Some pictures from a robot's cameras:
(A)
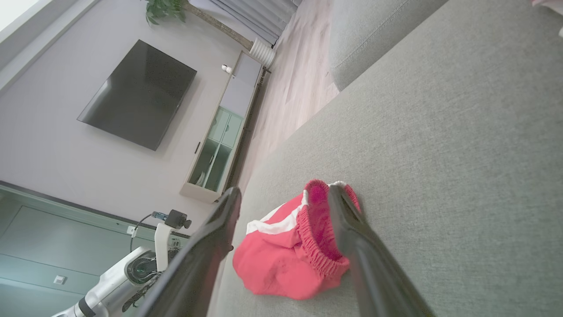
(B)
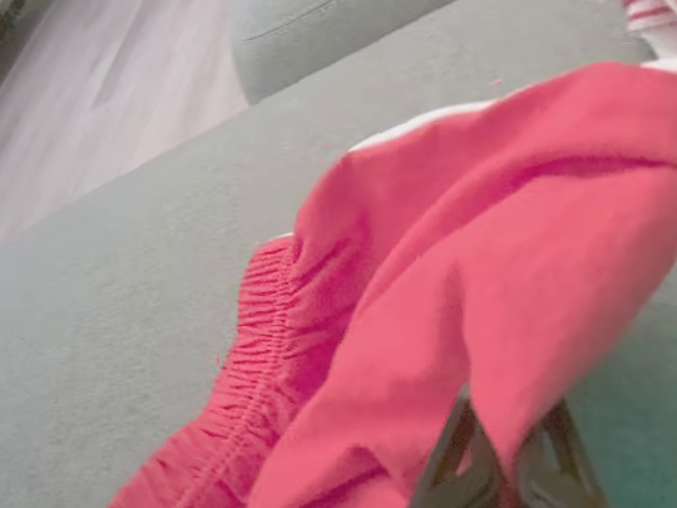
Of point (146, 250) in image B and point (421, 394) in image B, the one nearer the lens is point (421, 394) in image B.
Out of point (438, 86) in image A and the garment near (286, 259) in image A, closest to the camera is point (438, 86) in image A.
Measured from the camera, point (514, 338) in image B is 3.4 inches away.
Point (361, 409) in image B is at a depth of 4.3 inches.
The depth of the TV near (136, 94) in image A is 90.6 inches.
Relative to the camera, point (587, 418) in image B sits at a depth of 6.2 inches.
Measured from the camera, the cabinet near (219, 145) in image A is 92.7 inches away.
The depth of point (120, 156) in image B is 63.3 inches.
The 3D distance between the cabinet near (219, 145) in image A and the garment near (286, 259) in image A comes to 87.1 inches.
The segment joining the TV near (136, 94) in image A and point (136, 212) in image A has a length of 49.6 inches.
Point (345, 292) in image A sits 9.0 inches from the camera.
